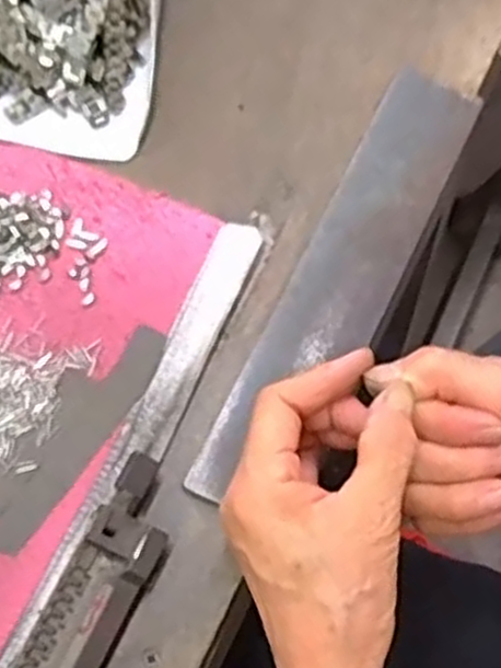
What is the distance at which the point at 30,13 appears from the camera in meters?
0.44

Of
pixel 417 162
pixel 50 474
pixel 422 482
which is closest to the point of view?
pixel 422 482

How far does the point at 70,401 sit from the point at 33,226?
9.0 centimetres

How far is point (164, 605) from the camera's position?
36.2 cm

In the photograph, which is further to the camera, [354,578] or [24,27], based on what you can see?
[24,27]

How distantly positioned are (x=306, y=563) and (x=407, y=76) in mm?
269

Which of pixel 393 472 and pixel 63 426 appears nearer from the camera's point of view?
pixel 393 472

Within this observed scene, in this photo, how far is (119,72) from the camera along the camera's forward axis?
0.45 m

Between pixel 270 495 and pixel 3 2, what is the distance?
28.7cm

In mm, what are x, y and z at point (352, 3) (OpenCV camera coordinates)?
(57, -178, 477)

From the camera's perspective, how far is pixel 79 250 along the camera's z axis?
0.41 metres

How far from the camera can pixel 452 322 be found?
98.1cm

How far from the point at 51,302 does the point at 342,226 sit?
0.480 ft

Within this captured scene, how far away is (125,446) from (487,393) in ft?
0.54

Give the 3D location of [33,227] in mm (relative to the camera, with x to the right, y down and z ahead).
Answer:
(-104, -49, 418)

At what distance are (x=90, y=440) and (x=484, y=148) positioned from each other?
104.5 centimetres

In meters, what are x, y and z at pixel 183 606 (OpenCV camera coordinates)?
(-0.030, 0.122, 0.361)

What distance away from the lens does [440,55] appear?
457 millimetres

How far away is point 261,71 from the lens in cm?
46.4

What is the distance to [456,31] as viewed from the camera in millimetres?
464

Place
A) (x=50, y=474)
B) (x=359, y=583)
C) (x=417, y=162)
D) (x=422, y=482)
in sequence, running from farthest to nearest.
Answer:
(x=417, y=162)
(x=50, y=474)
(x=422, y=482)
(x=359, y=583)

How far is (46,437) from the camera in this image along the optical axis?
38.2 cm

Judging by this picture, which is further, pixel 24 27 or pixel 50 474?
pixel 24 27
